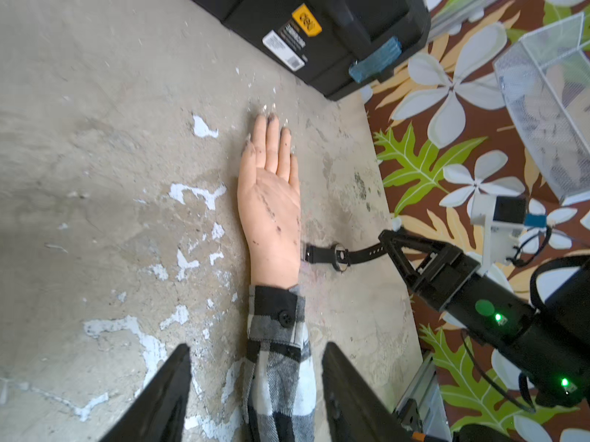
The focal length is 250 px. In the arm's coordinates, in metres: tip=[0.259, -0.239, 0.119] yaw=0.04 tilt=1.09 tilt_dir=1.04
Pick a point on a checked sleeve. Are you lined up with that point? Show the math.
Checked sleeve: at (278, 363)
Where the gripper would land, going straight down: (143, 342)
Offset right in the picture ≈ 0.085 m
Offset up in the picture ≈ -0.016 m
Picture right, in the arm's axes = (cos(yaw), sin(yaw)) = (cos(0.04), sin(0.04)) = (0.999, 0.040)
Picture up, in the arm's axes = (-sin(yaw), cos(yaw)) = (-0.040, 0.999)
Move = offset right × picture right + offset up × picture up = 0.085 × (0.999, 0.040) + (-0.016) × (-0.040, 0.999) = (0.086, -0.013) m
New position = tip + move = (0.259, -0.239) + (0.086, -0.013) = (0.345, -0.252) m
Length of the move = √(0.086² + (-0.013)²) = 0.087 m
Lined up (within 0.02 m)? 0.087 ≥ 0.02, so no
